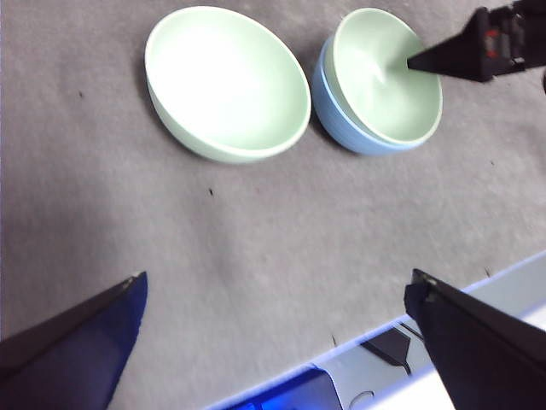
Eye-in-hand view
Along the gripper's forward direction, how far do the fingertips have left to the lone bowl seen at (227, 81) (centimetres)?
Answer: 27 cm
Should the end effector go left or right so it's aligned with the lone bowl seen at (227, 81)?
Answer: left
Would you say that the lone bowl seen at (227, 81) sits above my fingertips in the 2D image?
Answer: yes
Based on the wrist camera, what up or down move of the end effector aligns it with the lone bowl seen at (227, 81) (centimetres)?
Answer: up: 5 cm
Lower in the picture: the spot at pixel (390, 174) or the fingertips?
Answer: the fingertips
